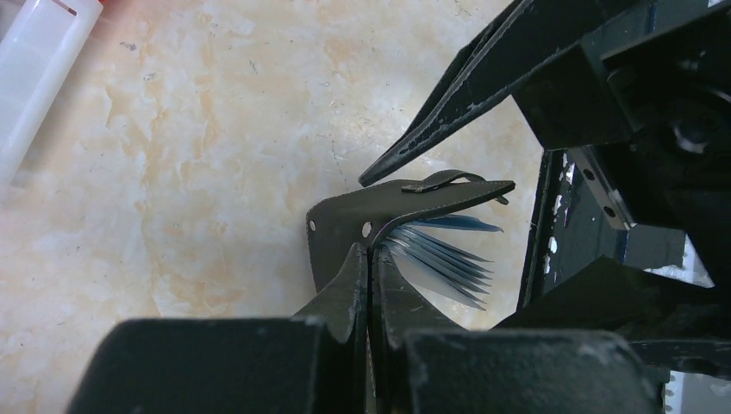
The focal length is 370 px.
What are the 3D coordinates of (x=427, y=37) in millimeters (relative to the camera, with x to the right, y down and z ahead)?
(43, -132, 290)

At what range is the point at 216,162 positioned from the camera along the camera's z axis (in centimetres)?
24.9

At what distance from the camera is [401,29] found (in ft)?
0.942

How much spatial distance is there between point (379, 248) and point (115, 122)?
0.211 metres

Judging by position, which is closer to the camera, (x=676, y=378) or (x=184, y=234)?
(x=184, y=234)

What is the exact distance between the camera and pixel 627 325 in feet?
0.438

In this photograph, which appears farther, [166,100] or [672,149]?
[166,100]

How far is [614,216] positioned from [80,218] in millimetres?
297

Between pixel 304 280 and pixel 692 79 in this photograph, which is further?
pixel 304 280

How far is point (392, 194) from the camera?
0.654ft

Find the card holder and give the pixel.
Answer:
[406,203]

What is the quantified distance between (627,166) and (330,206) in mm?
150

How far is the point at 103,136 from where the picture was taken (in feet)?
0.781

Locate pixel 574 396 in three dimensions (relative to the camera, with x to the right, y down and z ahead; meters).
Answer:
(0.017, 0.016, 0.031)

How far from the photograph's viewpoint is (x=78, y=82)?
0.786ft

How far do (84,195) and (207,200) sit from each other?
2.90 inches

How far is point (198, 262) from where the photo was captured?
23.8 centimetres

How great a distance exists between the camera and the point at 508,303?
0.272m
